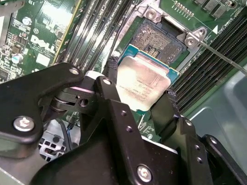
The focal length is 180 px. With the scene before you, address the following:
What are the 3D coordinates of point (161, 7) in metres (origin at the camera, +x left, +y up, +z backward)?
(-0.034, 0.076, -0.166)

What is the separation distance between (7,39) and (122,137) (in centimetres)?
18.6

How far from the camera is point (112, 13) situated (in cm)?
17.0

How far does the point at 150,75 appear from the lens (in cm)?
14.2

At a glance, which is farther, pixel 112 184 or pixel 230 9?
pixel 230 9

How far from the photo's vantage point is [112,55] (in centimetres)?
19.3

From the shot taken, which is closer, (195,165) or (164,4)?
(195,165)

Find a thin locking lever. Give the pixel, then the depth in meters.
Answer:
[227, 59], 0.181 meters

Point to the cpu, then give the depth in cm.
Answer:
[144,81], 14.4 cm

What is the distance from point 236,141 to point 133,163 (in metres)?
0.14

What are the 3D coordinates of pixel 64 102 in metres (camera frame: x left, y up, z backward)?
(0.033, -0.005, -0.100)

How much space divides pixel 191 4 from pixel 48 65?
0.16 m

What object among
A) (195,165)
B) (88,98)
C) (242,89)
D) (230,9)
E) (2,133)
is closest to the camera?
(2,133)

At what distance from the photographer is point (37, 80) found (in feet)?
0.27

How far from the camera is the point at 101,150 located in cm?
6.9

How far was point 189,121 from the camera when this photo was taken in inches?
4.89

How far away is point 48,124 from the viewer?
281mm

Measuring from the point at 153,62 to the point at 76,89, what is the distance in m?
0.07

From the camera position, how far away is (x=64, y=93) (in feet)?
0.32
